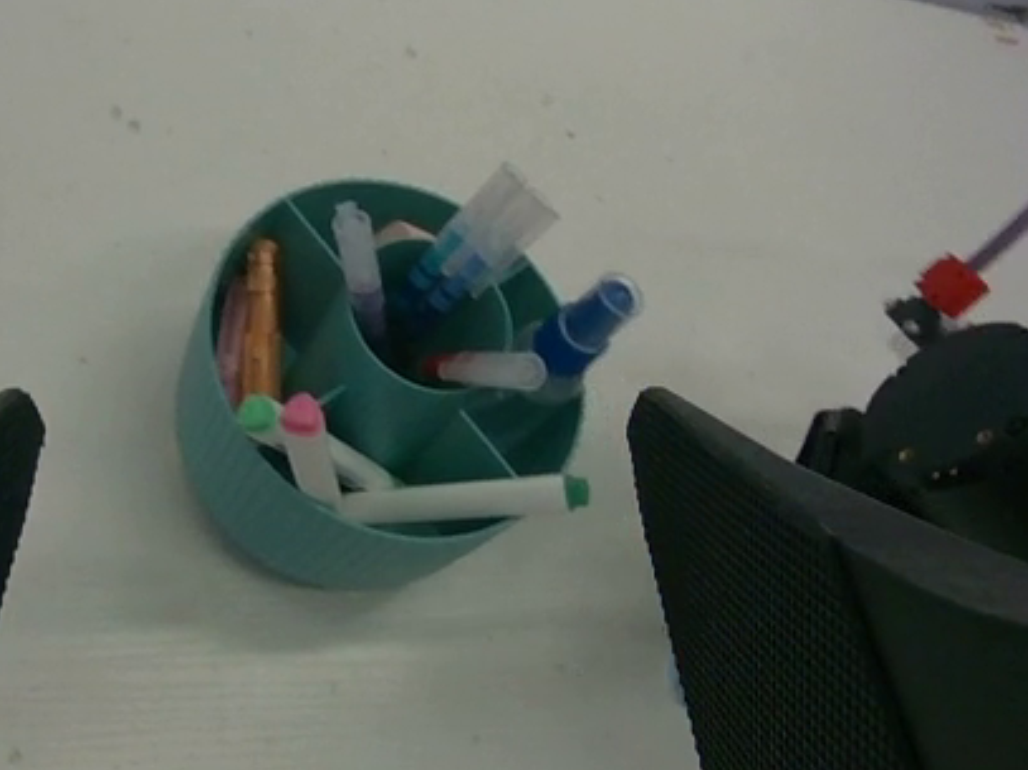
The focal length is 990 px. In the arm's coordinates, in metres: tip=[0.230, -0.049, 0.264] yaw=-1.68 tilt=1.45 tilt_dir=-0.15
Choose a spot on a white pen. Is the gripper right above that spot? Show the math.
White pen: at (544, 493)
Spot straight below the gripper: (116, 746)
Gap right in the picture ≈ 0.119 m
Gap up in the picture ≈ 0.066 m
Picture right, in the arm's axes = (cos(yaw), sin(yaw)) = (cos(-1.68), sin(-1.68)) = (-0.109, -0.994)
Picture up, in the arm's axes = (-sin(yaw), cos(yaw)) = (0.994, -0.109)
Move = gap right × picture right + gap up × picture up = 0.119 × (-0.109, -0.994) + 0.066 × (0.994, -0.109) = (0.053, -0.125) m
Goal = tip + move = (0.230, -0.049) + (0.053, -0.125) = (0.283, -0.174) m
Length of the move = √(0.053² + (-0.125)²) = 0.136 m
Lined up (within 0.02 m)? 0.136 ≥ 0.02, so no
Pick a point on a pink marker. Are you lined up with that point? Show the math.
Pink marker: at (301, 420)
Spot straight below the gripper: (116, 746)
Gap right in the picture ≈ 0.026 m
Gap up in the picture ≈ 0.064 m
Picture right, in the arm's axes = (cos(yaw), sin(yaw)) = (cos(-1.68), sin(-1.68)) = (-0.109, -0.994)
Picture up, in the arm's axes = (-sin(yaw), cos(yaw)) = (0.994, -0.109)
Move = gap right × picture right + gap up × picture up = 0.026 × (-0.109, -0.994) + 0.064 × (0.994, -0.109) = (0.061, -0.033) m
Goal = tip + move = (0.230, -0.049) + (0.061, -0.033) = (0.291, -0.082) m
Length of the move = √(0.061² + (-0.033)²) = 0.069 m
Lined up (within 0.02 m)? 0.069 ≥ 0.02, so no
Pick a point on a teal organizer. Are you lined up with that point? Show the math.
Teal organizer: at (430, 432)
Spot straight below the gripper: (116, 746)
Gap right in the picture ≈ 0.089 m
Gap up in the picture ≈ 0.096 m
Picture right, in the arm's axes = (cos(yaw), sin(yaw)) = (cos(-1.68), sin(-1.68)) = (-0.109, -0.994)
Picture up, in the arm's axes = (-sin(yaw), cos(yaw)) = (0.994, -0.109)
Move = gap right × picture right + gap up × picture up = 0.089 × (-0.109, -0.994) + 0.096 × (0.994, -0.109) = (0.086, -0.099) m
Goal = tip + move = (0.230, -0.049) + (0.086, -0.099) = (0.316, -0.148) m
Length of the move = √(0.086² + (-0.099)²) = 0.131 m
Lined up (within 0.02 m)? 0.131 ≥ 0.02, so no
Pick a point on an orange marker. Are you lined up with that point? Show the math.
Orange marker: at (263, 337)
Spot straight below the gripper: (116, 746)
Gap right in the picture ≈ 0.028 m
Gap up in the picture ≈ 0.134 m
Picture right, in the arm's axes = (cos(yaw), sin(yaw)) = (cos(-1.68), sin(-1.68)) = (-0.109, -0.994)
Picture up, in the arm's axes = (-sin(yaw), cos(yaw)) = (0.994, -0.109)
Move = gap right × picture right + gap up × picture up = 0.028 × (-0.109, -0.994) + 0.134 × (0.994, -0.109) = (0.130, -0.042) m
Goal = tip + move = (0.230, -0.049) + (0.130, -0.042) = (0.360, -0.091) m
Length of the move = √(0.130² + (-0.042)²) = 0.137 m
Lined up (within 0.02 m)? 0.137 ≥ 0.02, so no
